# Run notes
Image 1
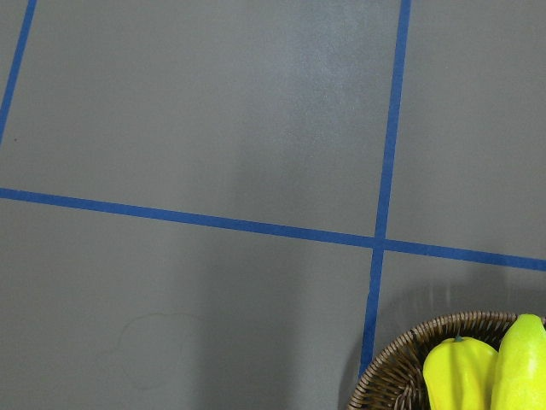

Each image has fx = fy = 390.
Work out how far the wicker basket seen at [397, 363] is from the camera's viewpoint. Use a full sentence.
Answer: Seen from the camera, the wicker basket seen at [397, 363] lies at a depth of 322 millimeters.
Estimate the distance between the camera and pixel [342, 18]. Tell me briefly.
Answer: The picture puts pixel [342, 18] at a depth of 398 millimeters.
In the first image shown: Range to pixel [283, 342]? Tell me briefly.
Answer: The distance from the camera to pixel [283, 342] is 362 millimeters.
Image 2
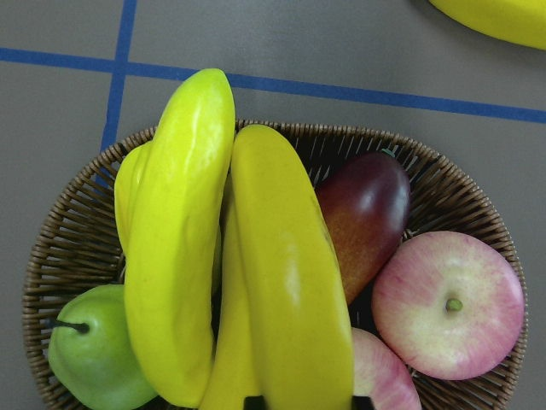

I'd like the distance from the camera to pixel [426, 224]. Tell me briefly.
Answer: From the lens, pixel [426, 224] is about 289 millimeters away.
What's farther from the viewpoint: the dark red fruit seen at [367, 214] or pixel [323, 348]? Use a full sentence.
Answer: Given the dark red fruit seen at [367, 214] and pixel [323, 348], the farther one from the lens is the dark red fruit seen at [367, 214].
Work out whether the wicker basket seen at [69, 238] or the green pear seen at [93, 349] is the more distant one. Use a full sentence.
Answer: Of the two, the wicker basket seen at [69, 238] and the green pear seen at [93, 349], the farther is the wicker basket.
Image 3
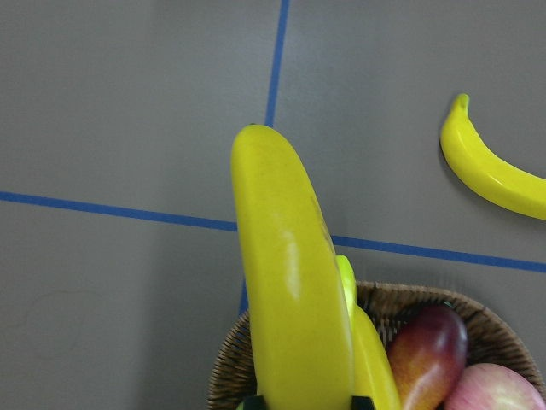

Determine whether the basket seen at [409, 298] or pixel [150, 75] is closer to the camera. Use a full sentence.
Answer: Measured from the camera, the closer of the basket seen at [409, 298] and pixel [150, 75] is the basket seen at [409, 298].
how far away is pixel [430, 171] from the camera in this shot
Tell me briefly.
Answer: In camera coordinates, pixel [430, 171] has a depth of 445 millimeters.
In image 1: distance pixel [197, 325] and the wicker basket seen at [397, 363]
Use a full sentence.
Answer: Pixel [197, 325] and the wicker basket seen at [397, 363] sit about 180 millimeters from each other.
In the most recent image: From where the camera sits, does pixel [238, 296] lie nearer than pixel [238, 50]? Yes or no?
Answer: yes
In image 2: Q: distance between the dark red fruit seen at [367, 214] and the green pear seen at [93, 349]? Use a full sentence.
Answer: The Euclidean distance from the dark red fruit seen at [367, 214] to the green pear seen at [93, 349] measures 161 millimeters.
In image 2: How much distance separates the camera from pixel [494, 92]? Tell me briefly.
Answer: From the lens, pixel [494, 92] is about 309 millimeters away.
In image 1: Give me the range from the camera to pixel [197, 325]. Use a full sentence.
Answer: Relative to the camera, pixel [197, 325] sits at a depth of 371 millimeters.
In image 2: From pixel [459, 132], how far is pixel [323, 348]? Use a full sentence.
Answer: Measured point to point, pixel [459, 132] and pixel [323, 348] are 239 millimeters apart.
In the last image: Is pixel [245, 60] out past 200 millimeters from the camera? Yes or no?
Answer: yes
